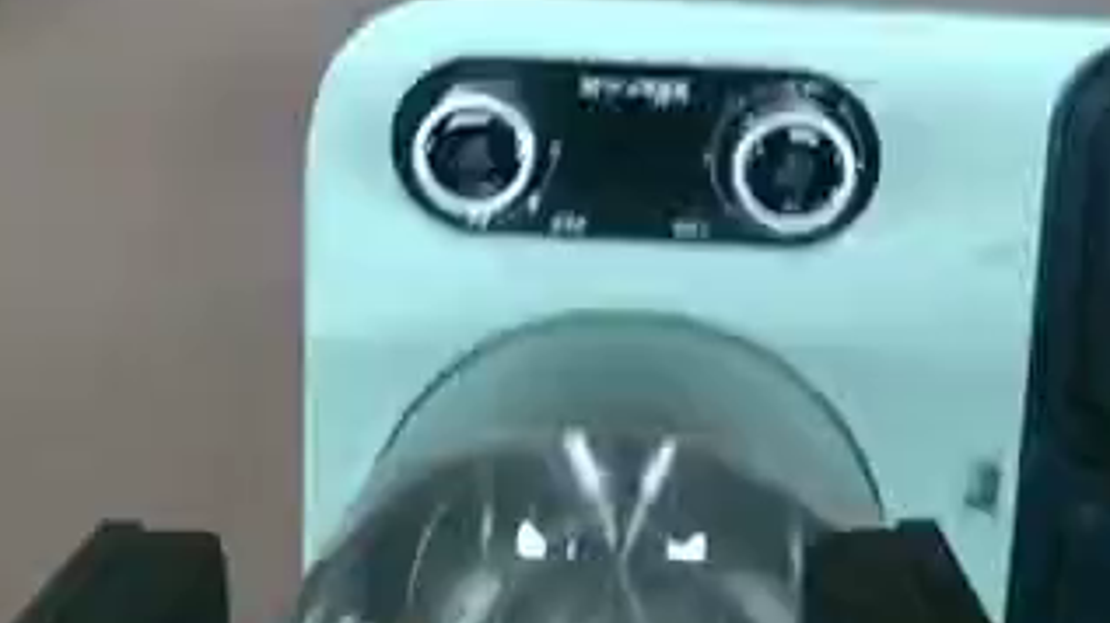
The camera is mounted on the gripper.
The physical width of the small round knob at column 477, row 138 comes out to 3.4 cm.
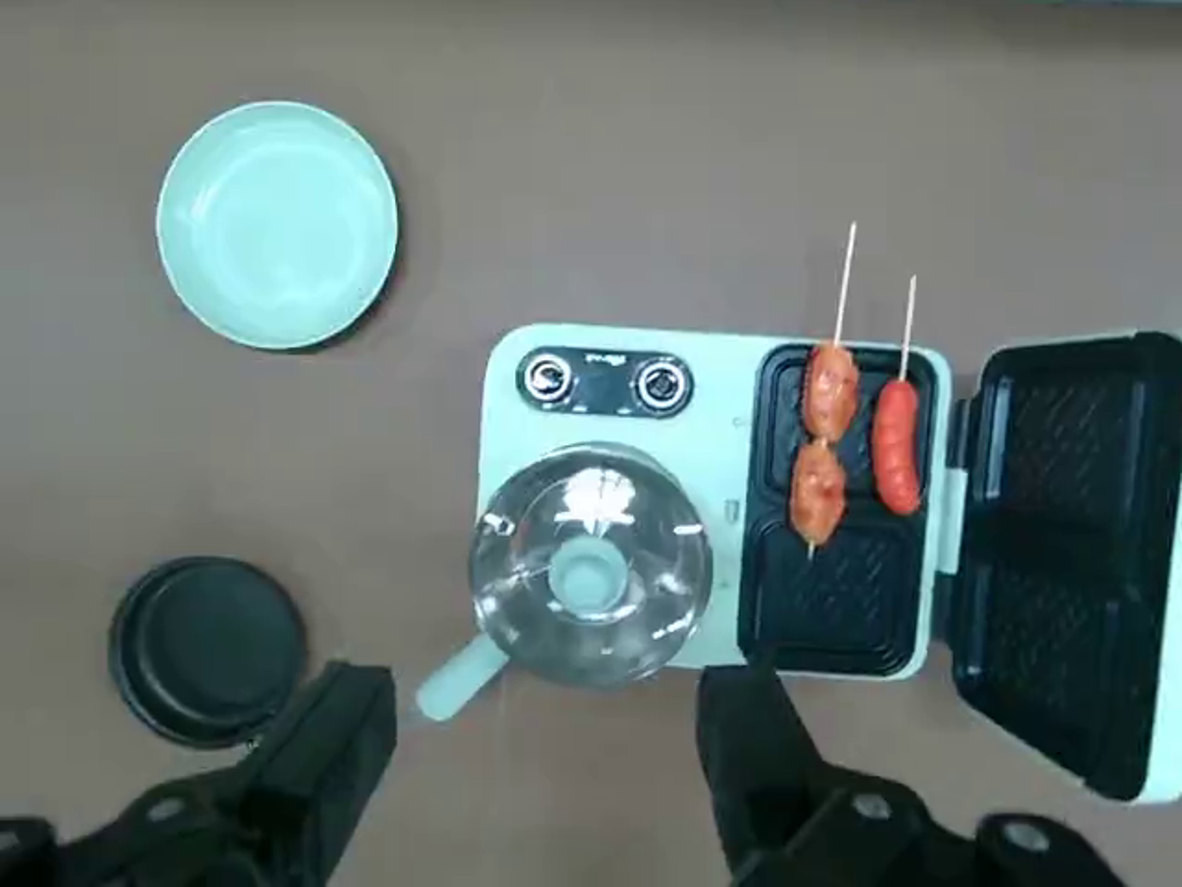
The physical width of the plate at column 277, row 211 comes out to 19.4 cm.
